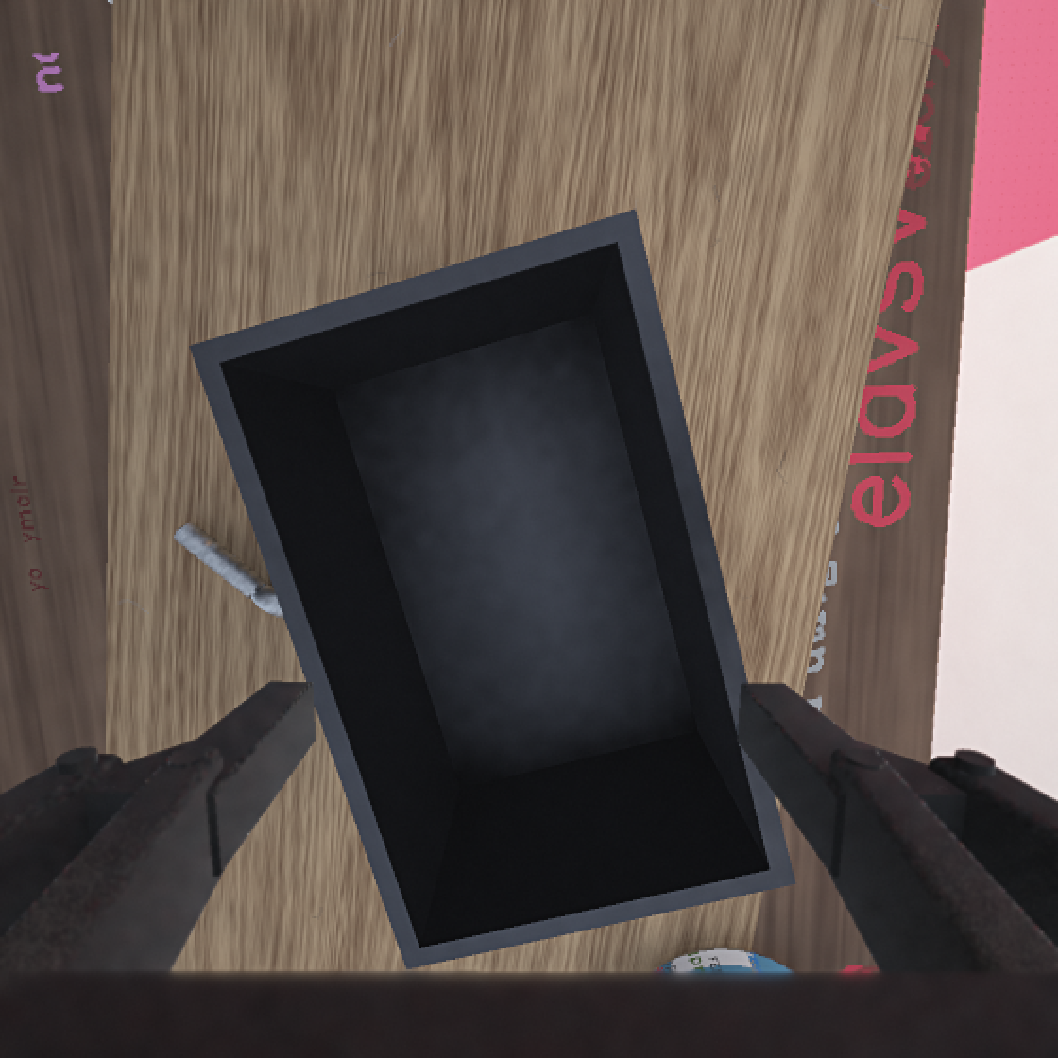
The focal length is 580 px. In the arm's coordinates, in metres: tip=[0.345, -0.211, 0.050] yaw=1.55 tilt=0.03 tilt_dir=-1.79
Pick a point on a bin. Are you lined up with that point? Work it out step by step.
Bin: pixel (505, 592)
Going straight down, the gripper lands at: (536, 585)
Offset right in the image ≈ -0.011 m
Offset up in the image ≈ -0.003 m
Image right, in the arm's axes = (cos(yaw), sin(yaw)) = (cos(1.55), sin(1.55)) = (0.021, 1.000)
Image up, in the arm's axes = (-sin(yaw), cos(yaw)) = (-1.000, 0.021)
Move = offset right × image right + offset up × image up = -0.011 × (0.021, 1.000) + (-0.003) × (-1.000, 0.021) = (0.003, -0.011) m
Target = tip + move = (0.345, -0.211) + (0.003, -0.011) = (0.348, -0.222) m
Distance to move = √(0.003² + (-0.011)²) = 0.011 m
Lined up (within 0.02 m)? 0.011 < 0.02, so yes
